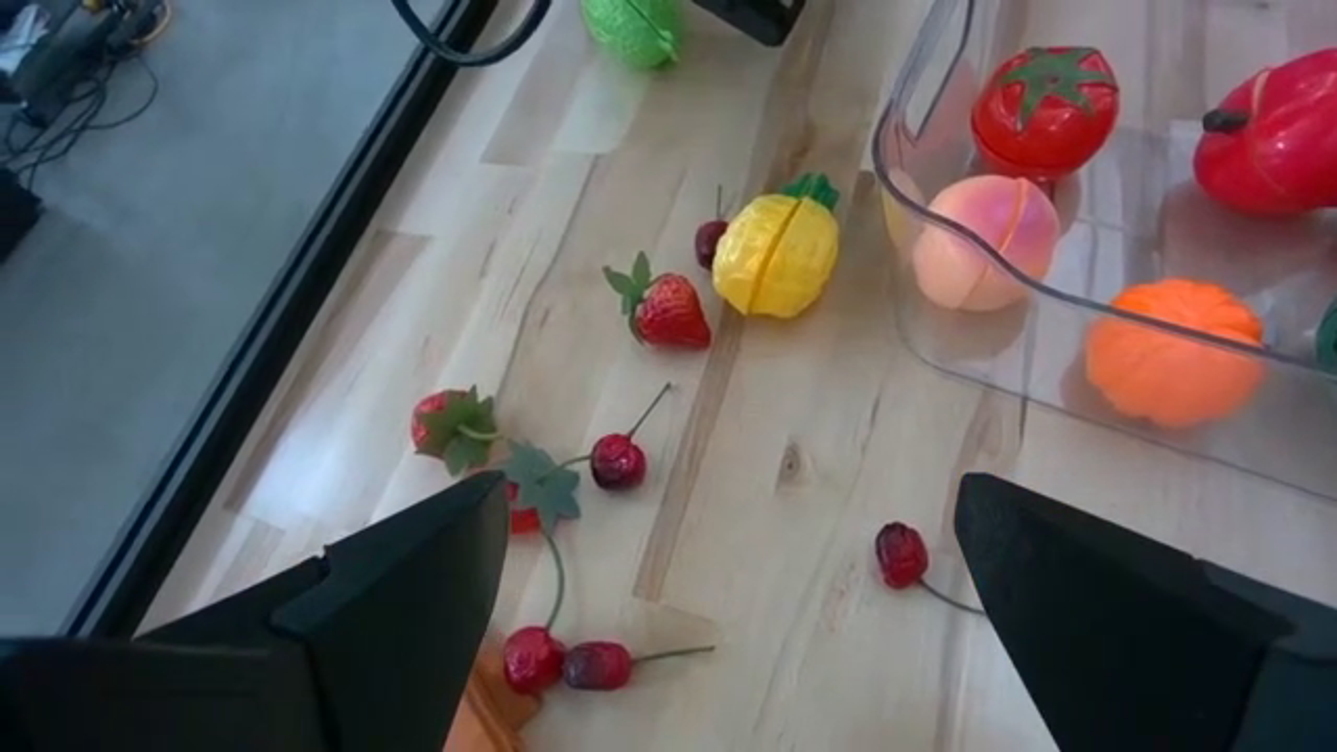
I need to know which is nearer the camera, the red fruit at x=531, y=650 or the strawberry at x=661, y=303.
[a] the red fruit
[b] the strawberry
[a] the red fruit
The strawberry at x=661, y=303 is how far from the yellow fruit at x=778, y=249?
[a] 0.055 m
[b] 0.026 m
[a] 0.055 m
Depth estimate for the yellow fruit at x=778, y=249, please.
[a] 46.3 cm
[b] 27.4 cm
[b] 27.4 cm
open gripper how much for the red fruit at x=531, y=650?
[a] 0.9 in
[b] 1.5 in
[a] 0.9 in
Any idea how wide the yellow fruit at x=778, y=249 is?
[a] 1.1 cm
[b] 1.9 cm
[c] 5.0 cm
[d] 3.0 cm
[c] 5.0 cm
